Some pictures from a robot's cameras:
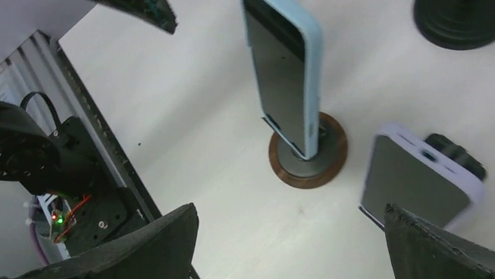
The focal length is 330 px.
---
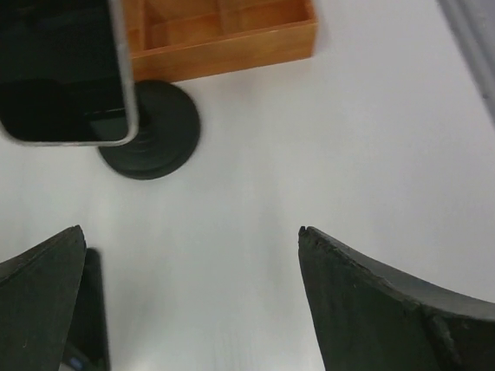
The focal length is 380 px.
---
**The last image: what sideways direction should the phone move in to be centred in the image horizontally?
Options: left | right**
right

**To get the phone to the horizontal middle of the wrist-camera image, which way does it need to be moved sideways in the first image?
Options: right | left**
left

